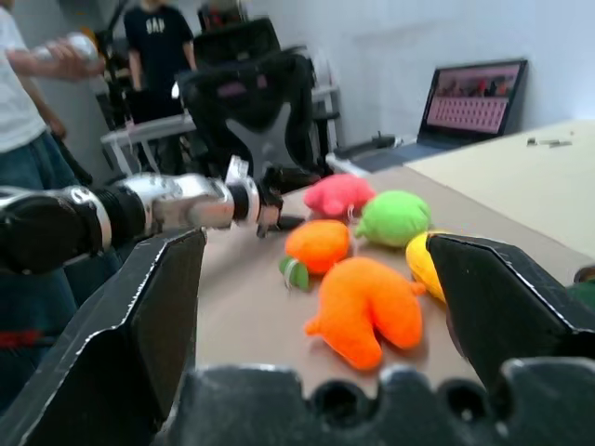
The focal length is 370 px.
| the toy at (x=337, y=194) depth from viewpoint | 21 in |
| lens-to-point at (x=409, y=249) distance | 15 in |
